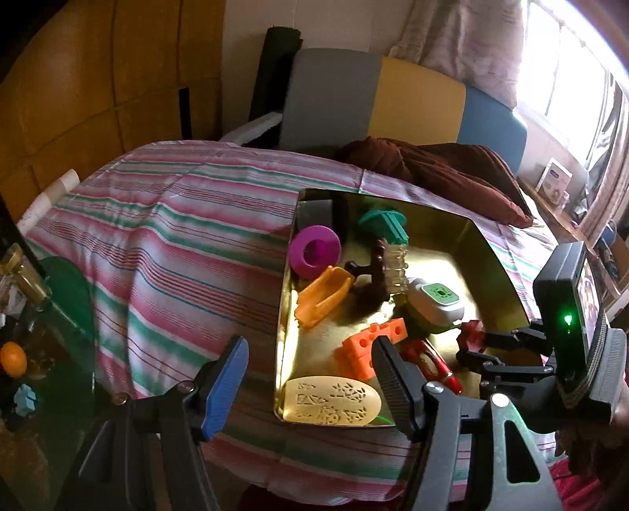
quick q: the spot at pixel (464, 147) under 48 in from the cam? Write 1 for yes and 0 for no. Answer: 1
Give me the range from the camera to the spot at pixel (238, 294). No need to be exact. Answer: Estimated at 10 in.
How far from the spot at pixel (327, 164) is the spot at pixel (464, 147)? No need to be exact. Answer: Roughly 19 in in a straight line.
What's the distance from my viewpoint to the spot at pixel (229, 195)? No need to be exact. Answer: That's 15 in.
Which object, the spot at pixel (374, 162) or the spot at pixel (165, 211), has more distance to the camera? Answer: The spot at pixel (374, 162) is further away.
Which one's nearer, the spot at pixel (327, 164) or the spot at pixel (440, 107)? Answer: The spot at pixel (327, 164), I think.
